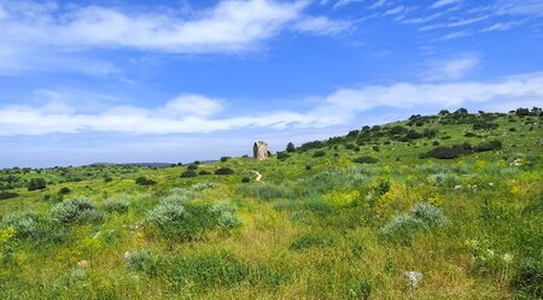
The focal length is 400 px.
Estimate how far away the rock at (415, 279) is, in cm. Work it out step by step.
Endpoints: (404, 275), (423, 275)
Real size ≈ 25.6 cm
Size in pixels = 423 - 404 = 19 px
Depth = focal length * real size / size in pixels = 400 * 25.6 / 19 = 538.9 cm
